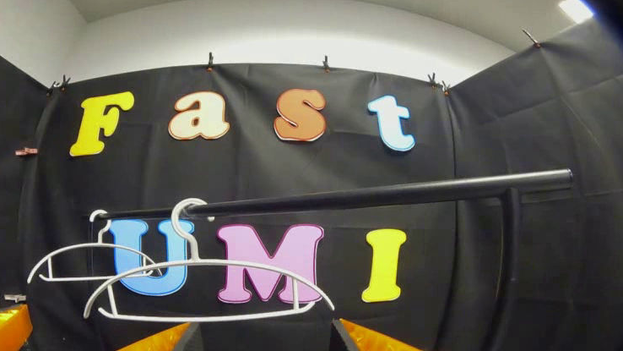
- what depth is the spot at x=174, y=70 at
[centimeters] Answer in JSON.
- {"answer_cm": 99.0}
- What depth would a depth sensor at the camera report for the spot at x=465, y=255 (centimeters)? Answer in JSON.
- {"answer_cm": 88.3}
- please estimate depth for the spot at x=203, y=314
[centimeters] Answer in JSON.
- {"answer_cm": 71.3}
